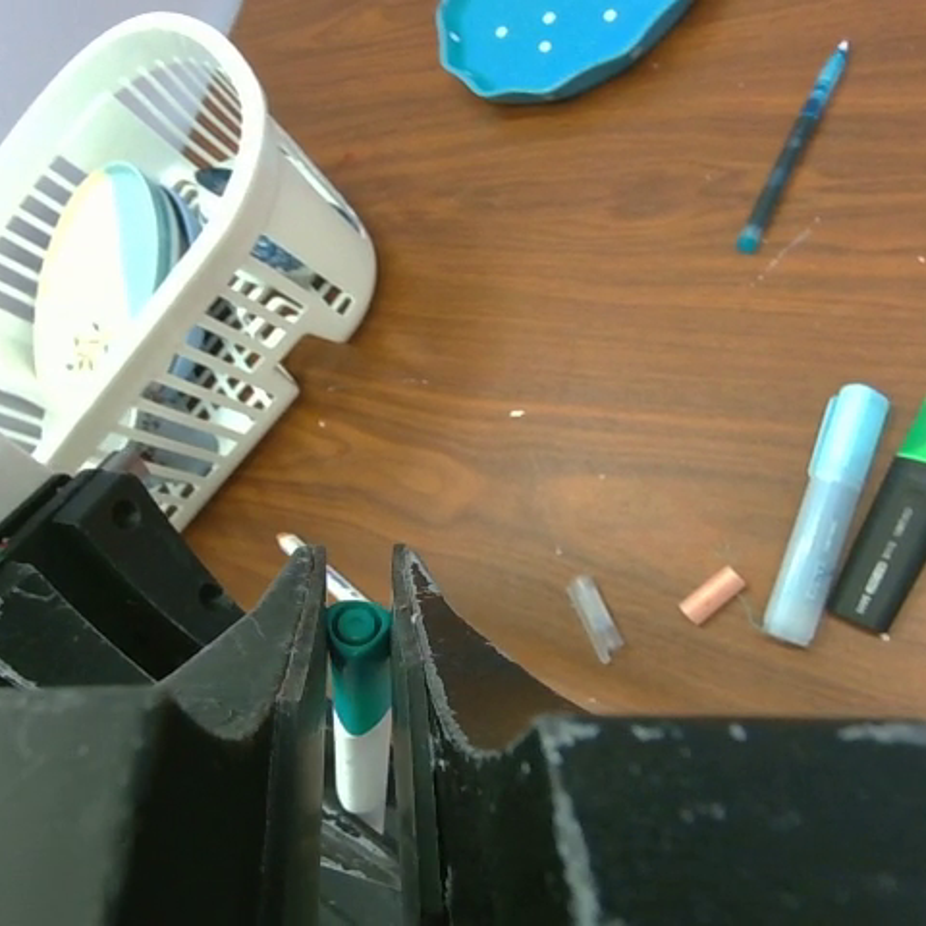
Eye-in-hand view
Measured along its longest side, the light-blue pen at pixel 855,415 is about 11.7 centimetres.
Between the teal cap at pixel 357,626 and the light-blue pen at pixel 855,415, the one that lies farther from the camera is the light-blue pen.
